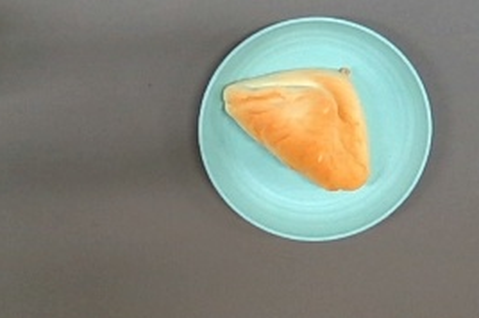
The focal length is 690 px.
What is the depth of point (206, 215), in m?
0.632
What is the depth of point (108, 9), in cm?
59.2
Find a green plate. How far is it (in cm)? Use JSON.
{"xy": [270, 195], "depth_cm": 61.6}
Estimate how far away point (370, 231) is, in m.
0.636
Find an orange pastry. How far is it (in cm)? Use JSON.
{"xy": [302, 115], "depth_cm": 56.8}
